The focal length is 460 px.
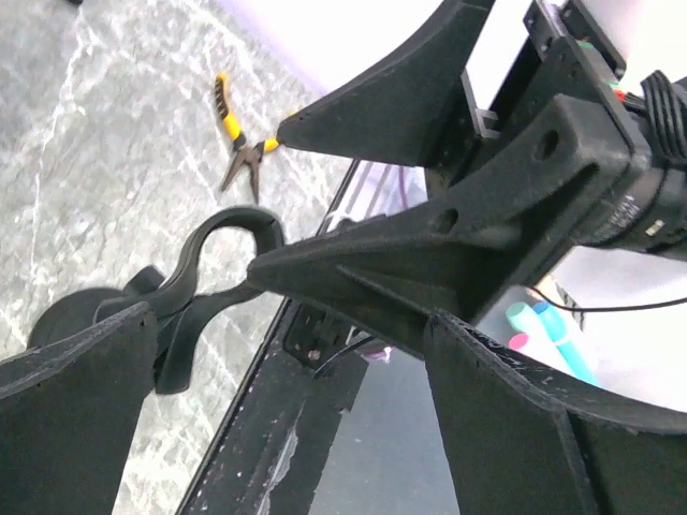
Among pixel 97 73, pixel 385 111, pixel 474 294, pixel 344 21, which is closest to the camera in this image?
pixel 474 294

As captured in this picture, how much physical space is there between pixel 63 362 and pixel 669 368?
3.500 feet

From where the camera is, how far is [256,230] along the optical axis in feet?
0.746

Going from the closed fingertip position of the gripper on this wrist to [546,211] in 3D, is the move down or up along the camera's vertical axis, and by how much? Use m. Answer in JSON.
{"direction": "up", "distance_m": 0.031}

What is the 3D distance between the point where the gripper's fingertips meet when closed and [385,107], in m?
0.121

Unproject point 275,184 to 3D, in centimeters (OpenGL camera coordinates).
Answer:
(-8.3, 8.9, -55.9)

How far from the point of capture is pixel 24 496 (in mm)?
75

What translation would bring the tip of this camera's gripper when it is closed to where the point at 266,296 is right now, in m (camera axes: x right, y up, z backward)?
(-0.068, -0.025, -0.356)

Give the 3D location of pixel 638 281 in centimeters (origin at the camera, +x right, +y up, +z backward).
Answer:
(56.4, -4.7, -92.7)

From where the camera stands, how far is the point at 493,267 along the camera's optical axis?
0.149m

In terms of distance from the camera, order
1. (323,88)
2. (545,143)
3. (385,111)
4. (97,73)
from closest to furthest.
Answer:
(545,143), (385,111), (97,73), (323,88)

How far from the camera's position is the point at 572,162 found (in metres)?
0.109

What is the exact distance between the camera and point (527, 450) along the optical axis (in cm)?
8.2

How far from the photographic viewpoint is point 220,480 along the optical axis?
1.360 feet

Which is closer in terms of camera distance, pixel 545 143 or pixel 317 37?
pixel 545 143

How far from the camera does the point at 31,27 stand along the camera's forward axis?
425 millimetres

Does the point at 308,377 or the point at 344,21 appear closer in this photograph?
the point at 308,377

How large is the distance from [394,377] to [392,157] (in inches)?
15.64

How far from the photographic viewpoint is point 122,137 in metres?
0.452

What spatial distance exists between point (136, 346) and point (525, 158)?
0.382 ft

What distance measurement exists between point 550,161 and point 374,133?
0.416 ft

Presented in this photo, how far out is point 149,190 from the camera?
0.455 m

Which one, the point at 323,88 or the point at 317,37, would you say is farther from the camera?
the point at 323,88

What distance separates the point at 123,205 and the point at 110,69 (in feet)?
0.503

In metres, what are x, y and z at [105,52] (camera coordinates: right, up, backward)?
(-0.250, 0.216, -0.467)

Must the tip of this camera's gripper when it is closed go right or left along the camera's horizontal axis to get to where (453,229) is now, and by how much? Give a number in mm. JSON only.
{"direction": "right", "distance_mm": 49}

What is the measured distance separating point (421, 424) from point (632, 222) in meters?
0.472
